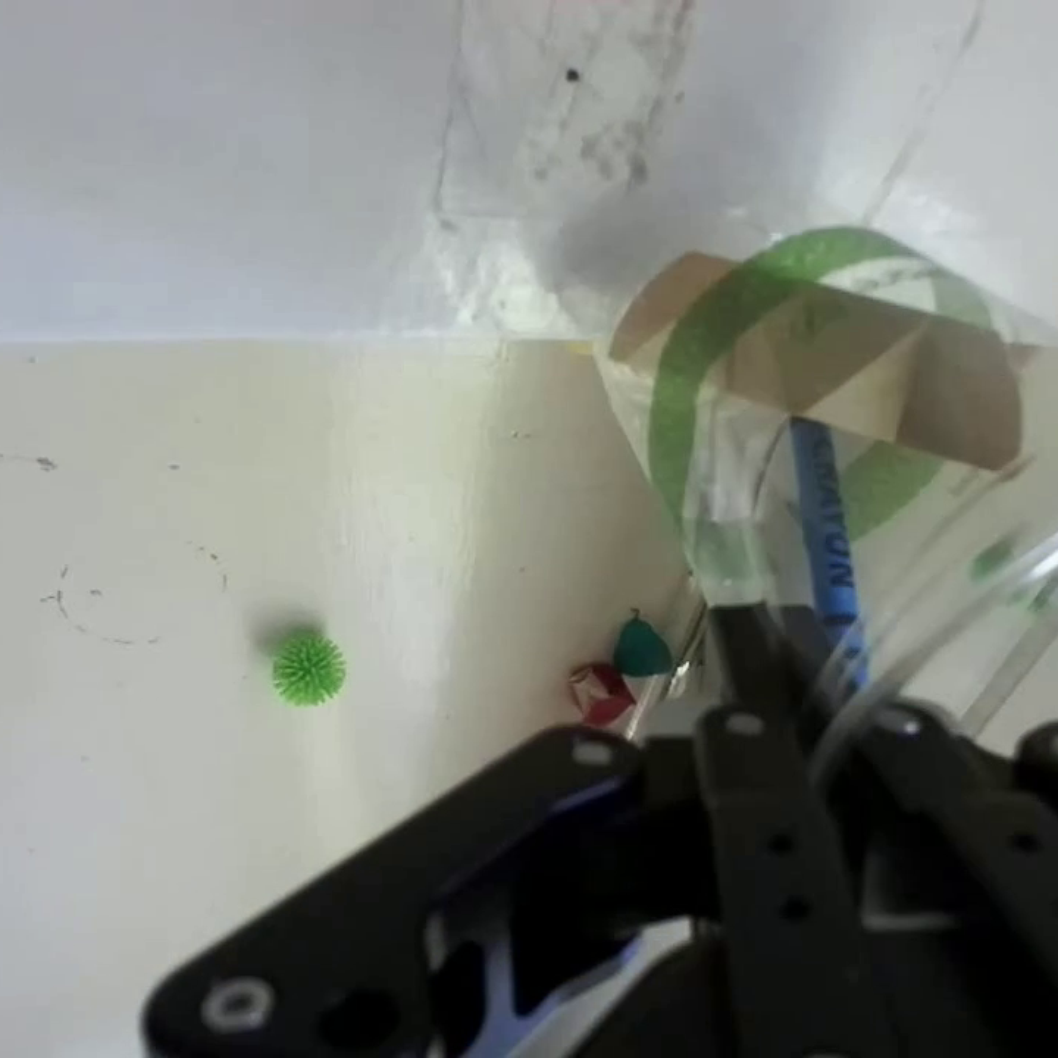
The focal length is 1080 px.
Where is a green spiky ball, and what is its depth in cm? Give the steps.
Location: (309, 663)
Edges: (308, 631), (308, 706)
Apparent size = 706 - 631 = 75 px
True size: about 4.0 cm
Distance = focal length * true size / apparent size = 1080 * 4.0 / 75 = 57.6 cm
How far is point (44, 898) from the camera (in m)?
0.68
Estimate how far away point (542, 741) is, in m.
0.12
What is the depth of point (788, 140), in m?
0.20
